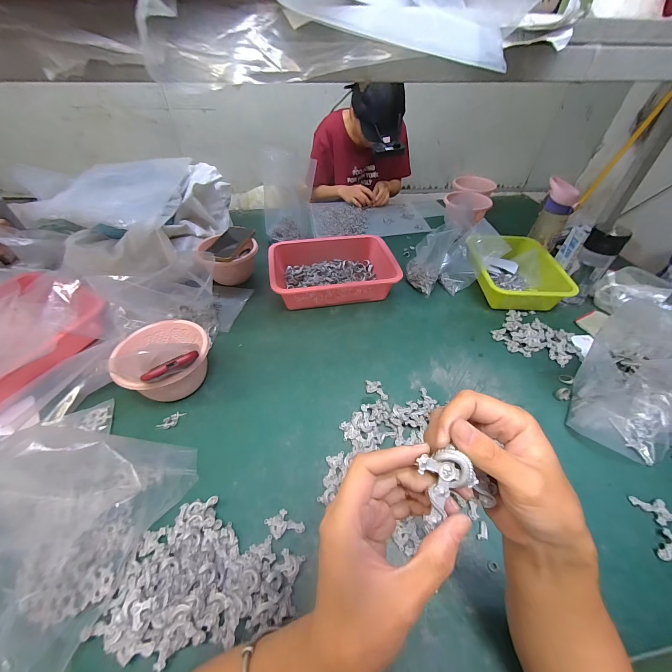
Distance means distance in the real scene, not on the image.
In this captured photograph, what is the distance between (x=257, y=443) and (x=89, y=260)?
0.561 meters

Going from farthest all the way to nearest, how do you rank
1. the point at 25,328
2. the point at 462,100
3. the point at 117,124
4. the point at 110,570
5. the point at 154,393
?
the point at 462,100, the point at 117,124, the point at 25,328, the point at 154,393, the point at 110,570

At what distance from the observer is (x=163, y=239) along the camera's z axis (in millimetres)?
679

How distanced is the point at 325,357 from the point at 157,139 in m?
2.030

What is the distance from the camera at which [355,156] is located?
1.170 m

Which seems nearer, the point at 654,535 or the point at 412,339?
the point at 654,535

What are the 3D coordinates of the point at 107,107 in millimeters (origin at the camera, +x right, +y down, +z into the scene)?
(-1220, -1220, 1585)

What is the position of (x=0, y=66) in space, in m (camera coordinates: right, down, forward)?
(-0.298, -0.240, 0.264)

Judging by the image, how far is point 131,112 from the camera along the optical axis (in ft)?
5.477

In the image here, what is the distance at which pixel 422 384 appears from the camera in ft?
1.826

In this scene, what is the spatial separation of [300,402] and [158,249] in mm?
493

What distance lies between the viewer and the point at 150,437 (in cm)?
47.5

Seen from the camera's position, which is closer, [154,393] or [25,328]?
[154,393]

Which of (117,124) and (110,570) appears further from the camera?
(117,124)

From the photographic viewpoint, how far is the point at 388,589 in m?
0.151

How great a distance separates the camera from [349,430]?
0.480 m

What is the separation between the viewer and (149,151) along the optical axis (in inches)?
70.63

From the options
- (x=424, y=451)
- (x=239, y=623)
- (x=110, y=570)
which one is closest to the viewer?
(x=424, y=451)

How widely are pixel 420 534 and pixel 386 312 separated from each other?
1.417 ft

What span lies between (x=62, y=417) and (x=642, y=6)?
1.094m

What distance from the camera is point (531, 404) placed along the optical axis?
51.8 centimetres

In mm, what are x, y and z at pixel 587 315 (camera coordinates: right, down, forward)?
(579, -47, 685)

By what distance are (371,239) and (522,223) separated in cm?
79.3
